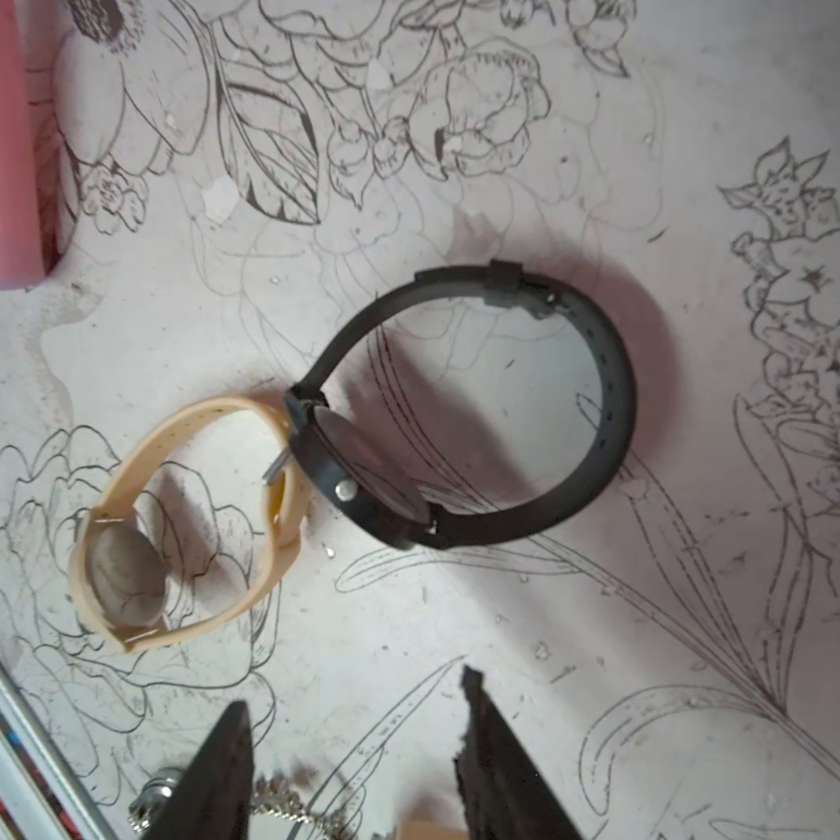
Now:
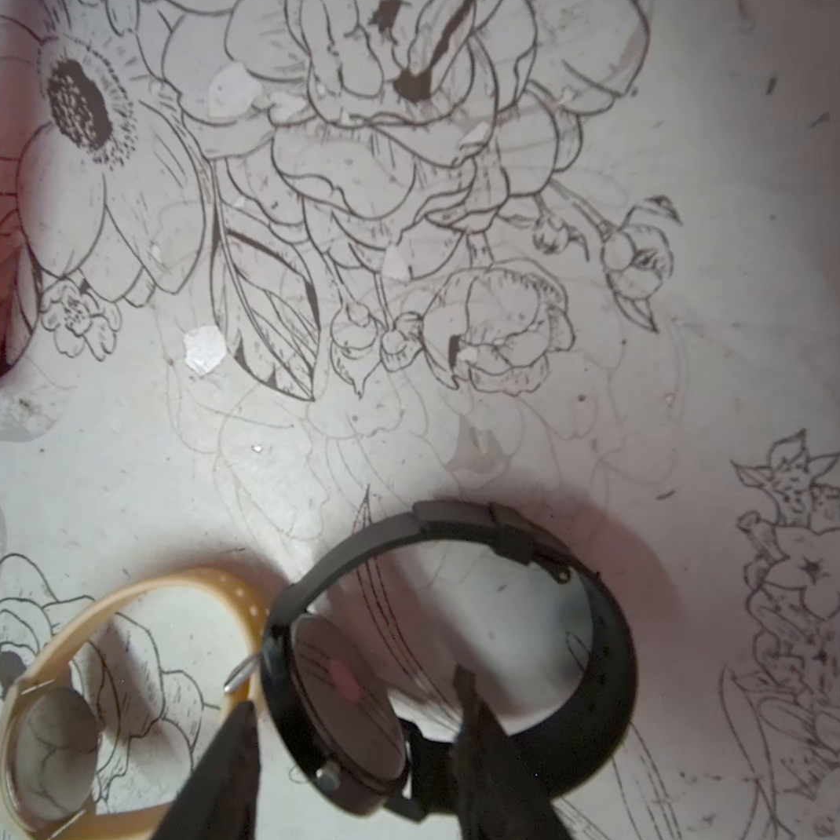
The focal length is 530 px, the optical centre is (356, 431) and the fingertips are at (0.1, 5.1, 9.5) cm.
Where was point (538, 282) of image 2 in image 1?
[510, 57]
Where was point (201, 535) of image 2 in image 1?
[235, 374]
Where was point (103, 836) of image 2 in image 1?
[174, 634]
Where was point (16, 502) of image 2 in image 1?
[77, 377]
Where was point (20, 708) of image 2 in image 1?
[92, 533]
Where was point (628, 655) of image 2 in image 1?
[624, 371]
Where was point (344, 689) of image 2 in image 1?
[365, 456]
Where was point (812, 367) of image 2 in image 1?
[786, 71]
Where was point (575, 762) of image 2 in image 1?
[586, 490]
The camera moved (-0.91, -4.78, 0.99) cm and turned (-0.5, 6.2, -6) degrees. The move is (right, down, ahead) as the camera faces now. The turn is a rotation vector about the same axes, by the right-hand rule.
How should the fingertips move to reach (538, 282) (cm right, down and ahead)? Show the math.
Match in image 1: (510, 57)
Lens distortion: small, but non-square pixels can throw off triangulation
Depth ≈ 11.6 cm
Right of the camera ≈ 4.0 cm
Down from the camera ≈ -3.0 cm
From the fingertips = (right, down, depth) − fingertips = (4.0, -3.0, 11.6) − (0.1, 5.1, 9.5) = (3.9, -8.1, 2.1) cm
Between the fingers? no
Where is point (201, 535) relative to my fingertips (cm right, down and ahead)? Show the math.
Match in image 1: (235, 374)
Lens distortion: small
Without the rotation = (235, 374) rotated by (0.5, -6.2, 6) degrees = (180, 352)
Parallax in y = 352 − 535 = -183 px
Pixels from centre = 352 − 431 = -79 px
Depth = (focal length × move down − pixels from centre × move ahead) ÷ parallax = (530 × (-4.78) − (-79) × 0.99) ÷ (-183) = (-2533.4 − (-78.21)) ÷ (-183) = -2455.19 ÷ (-183) = 13.4 cm
Right of the camera = (x − centre x) × depth ÷ focal length = (201 − 356) × 13.4 ÷ 530 = -3.9 cm
Down from the camera = (y − centre y) × depth ÷ focal length = (535 − 431) × 13.4 ÷ 530 = 2.6 cm
From the fingertips = (right, down, depth) − fingertips = (-3.9, 2.6, 13.4) − (0.1, 5.1, 9.5) = (-4.0, -2.5, 3.9) cm
Between the fingers? no
